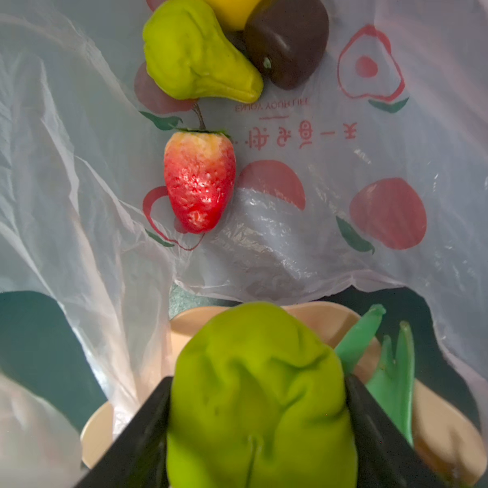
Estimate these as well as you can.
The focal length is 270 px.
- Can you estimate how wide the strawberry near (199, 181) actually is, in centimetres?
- about 5 centimetres
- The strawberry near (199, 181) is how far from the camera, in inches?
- about 8 inches
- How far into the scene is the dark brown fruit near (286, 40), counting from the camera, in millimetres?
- about 195 millimetres
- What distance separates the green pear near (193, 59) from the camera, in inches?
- about 8 inches
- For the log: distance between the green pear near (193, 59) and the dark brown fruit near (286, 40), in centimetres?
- about 7 centimetres
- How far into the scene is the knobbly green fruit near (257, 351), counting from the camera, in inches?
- about 3 inches
